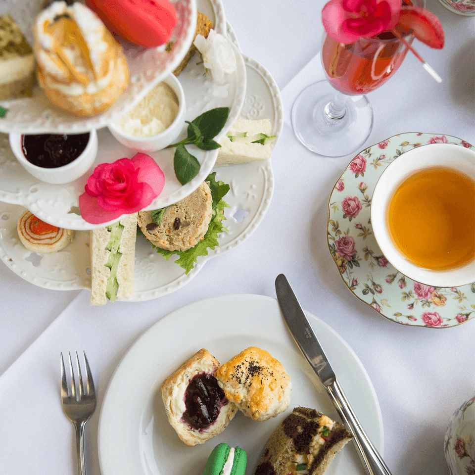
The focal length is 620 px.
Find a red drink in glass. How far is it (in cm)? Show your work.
Position in the image: (363, 62)
Edge pixels: (325, 71), (407, 50)
Apparent size = √((407 - 325)² + (71 - 50)²) = 85 px
Real size ≈ 5.6 cm
Distance = focal length × real size / apparent size = 620 × 5.6 / 85 = 40.8 cm
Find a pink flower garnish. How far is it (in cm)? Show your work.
Position in the image: (120, 188)
Edge pixels: (80, 210), (159, 166)
Apparent size = √((159 - 80)² + (210 - 166)²) = 90 px
Real size ≈ 5.3 cm
Distance = focal length × real size / apparent size = 620 × 5.3 / 90 = 36.5 cm
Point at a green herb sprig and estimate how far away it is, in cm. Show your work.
Position in the image: (199, 140)
Edge pixels: (176, 177), (220, 107)
Apparent size = √((220 - 176)² + (177 - 107)²) = 83 px
Real size ≈ 4.9 cm
Distance = focal length × real size / apparent size = 620 × 4.9 / 83 = 36.6 cm
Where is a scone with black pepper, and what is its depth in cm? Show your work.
Position in the image: (256, 384)
Edge pixels: (228, 361), (285, 408)
Apparent size = √((285 - 228)² + (408 - 361)²) = 74 px
Real size ≈ 5.5 cm
Distance = focal length × real size / apparent size = 620 × 5.5 / 74 = 46.1 cm
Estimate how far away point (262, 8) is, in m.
0.512
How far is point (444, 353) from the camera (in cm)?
49.1
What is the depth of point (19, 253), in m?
0.468
